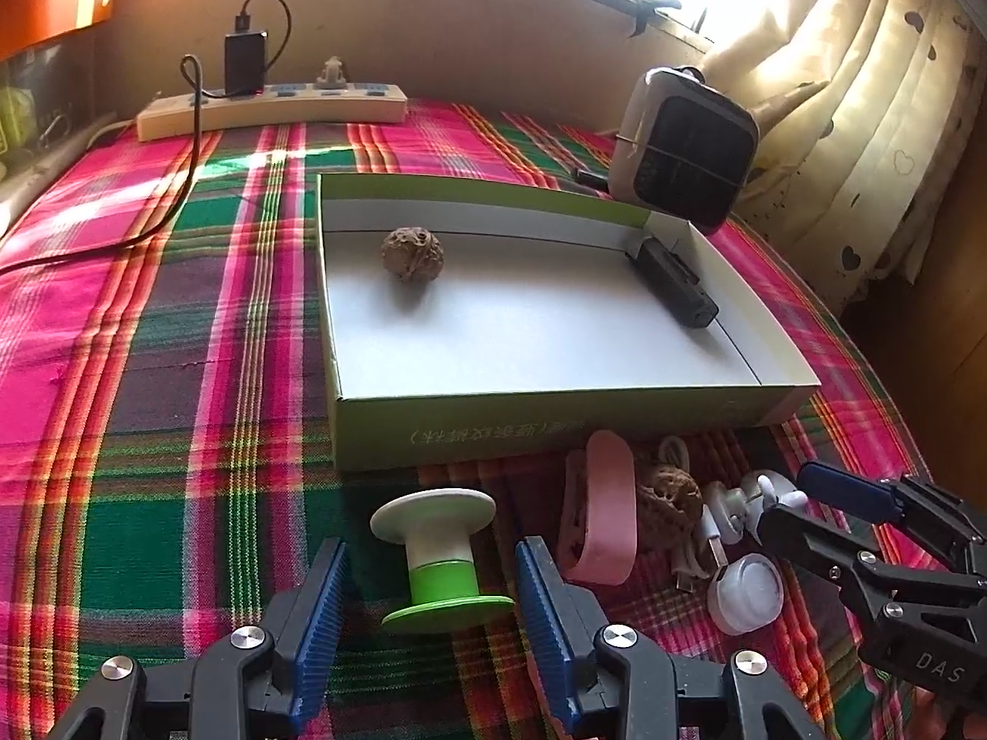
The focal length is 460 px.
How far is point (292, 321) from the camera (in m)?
0.17
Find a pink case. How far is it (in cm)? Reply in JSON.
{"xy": [605, 515], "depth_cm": 12.4}
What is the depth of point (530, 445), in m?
0.15
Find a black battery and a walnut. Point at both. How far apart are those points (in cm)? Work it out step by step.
Black battery: at (675, 283), depth ≈ 22.3 cm
Walnut: at (413, 253), depth ≈ 18.1 cm
Gap across the image ≈ 14.7 cm
Depth gap = 22.3 - 18.1 = 4.2 cm
Straight-line distance = √(gap across the image² + depth gap²) = √(14.7² + 4.2²) = 15.3 cm
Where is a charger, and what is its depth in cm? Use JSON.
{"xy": [245, 62], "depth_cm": 27.8}
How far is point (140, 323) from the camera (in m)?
0.16
